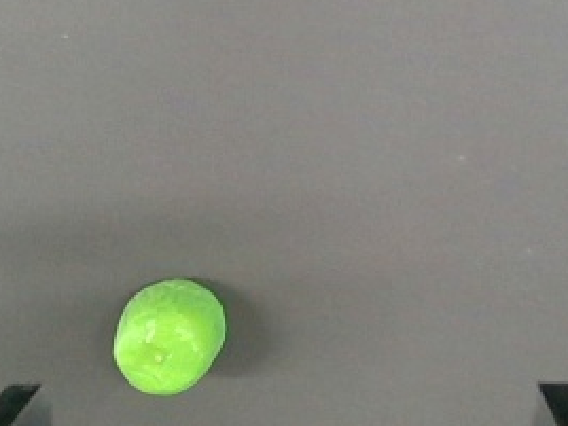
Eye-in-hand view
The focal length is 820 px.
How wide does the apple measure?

about 7.7 cm

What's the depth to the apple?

about 54.2 cm

